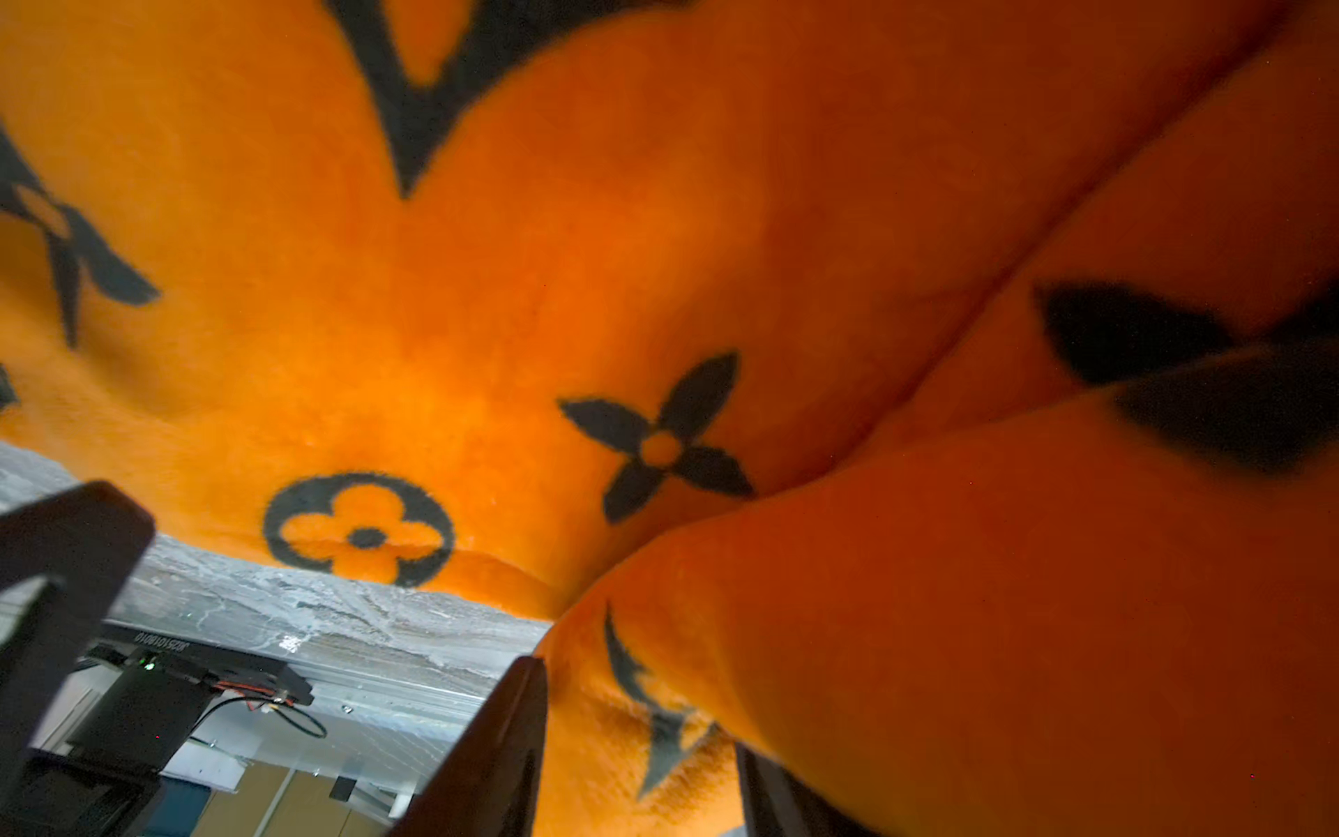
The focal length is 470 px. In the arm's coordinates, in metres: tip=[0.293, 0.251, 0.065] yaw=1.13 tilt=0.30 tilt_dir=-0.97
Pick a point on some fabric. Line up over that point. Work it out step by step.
Fabric: at (783, 341)
Where the gripper would land: (652, 680)
Gap right in the image: about 0.018 m
Gap up in the image: about 0.056 m
Image right, in the arm's axes = (cos(yaw), sin(yaw)) = (cos(1.13), sin(1.13)) = (0.427, 0.904)
Image up, in the arm's axes = (-sin(yaw), cos(yaw)) = (-0.904, 0.427)
Move = gap right * image right + gap up * image up = 0.018 * (0.427, 0.904) + 0.056 * (-0.904, 0.427) = (-0.043, 0.040) m
Goal = tip + move = (0.293, 0.251) + (-0.043, 0.040) = (0.250, 0.291) m
Length of the move = sqrt((-0.043)^2 + 0.040^2) = 0.059 m
Lined up before moving (within 0.02 m)? 0.059 >= 0.02, so no
